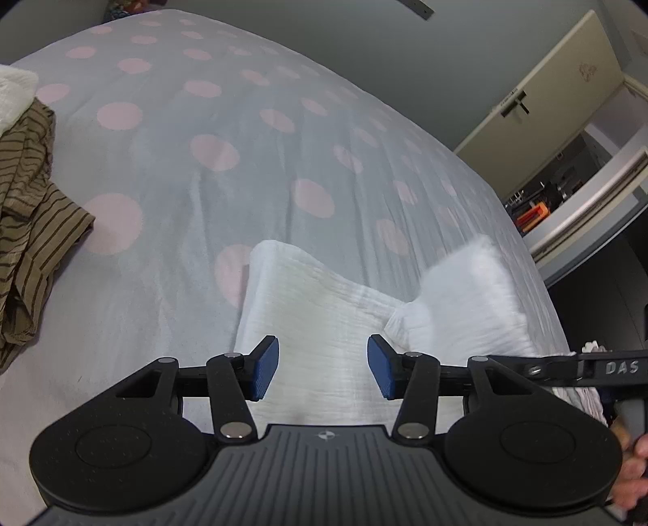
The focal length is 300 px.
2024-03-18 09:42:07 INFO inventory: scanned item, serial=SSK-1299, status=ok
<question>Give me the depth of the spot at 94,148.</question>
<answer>251 millimetres</answer>
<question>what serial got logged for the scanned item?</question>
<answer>the logged serial is SSK-1299.</answer>
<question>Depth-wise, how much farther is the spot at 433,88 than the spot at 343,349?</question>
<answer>1246 millimetres</answer>
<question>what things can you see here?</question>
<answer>bed with dotted sheet, white cloth, striped brown cloth, door, black gripper, part of a hand</answer>
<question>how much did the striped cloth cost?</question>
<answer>can't tell from a photo</answer>
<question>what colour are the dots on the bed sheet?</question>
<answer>the dots are pale pink.</answer>
